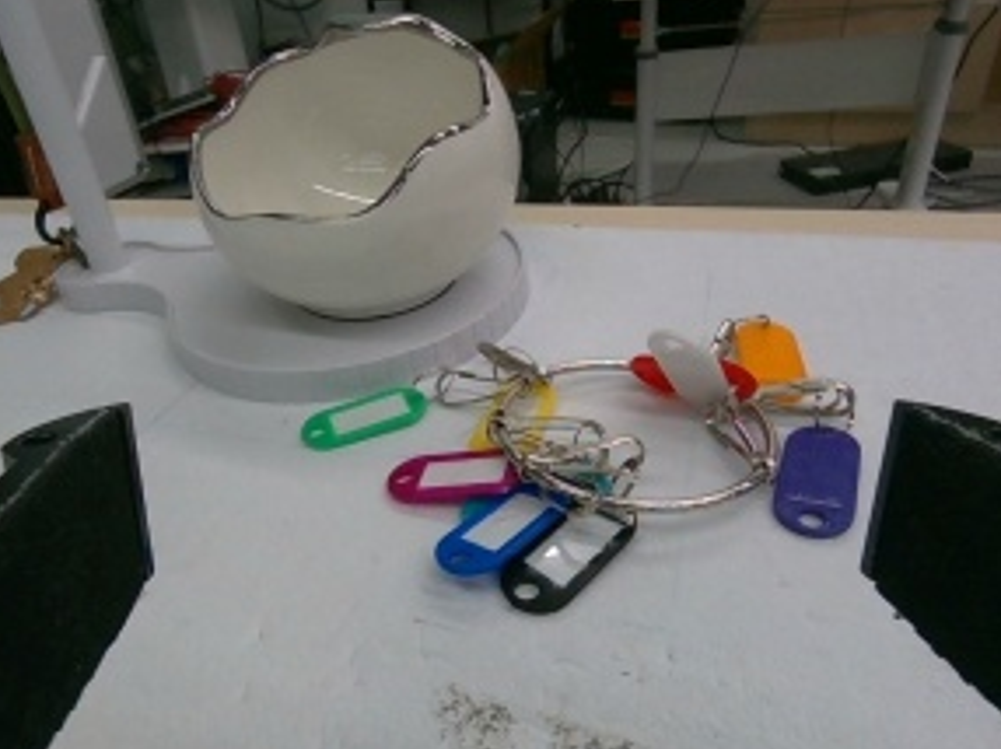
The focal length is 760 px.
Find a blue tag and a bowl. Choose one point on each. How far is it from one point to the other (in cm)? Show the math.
Blue tag: pixel (817, 481), depth ≈ 22.1 cm
Bowl: pixel (358, 148), depth ≈ 35.7 cm
Offset across the image ≈ 20.3 cm
Depth offset = 35.7 - 22.1 = 13.6 cm
Distance = √(offset across the image² + depth offset²) = √(20.3² + 13.6²) = 24.4 cm
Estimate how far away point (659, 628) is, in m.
0.194
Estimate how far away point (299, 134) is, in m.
0.350
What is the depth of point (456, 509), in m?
0.239
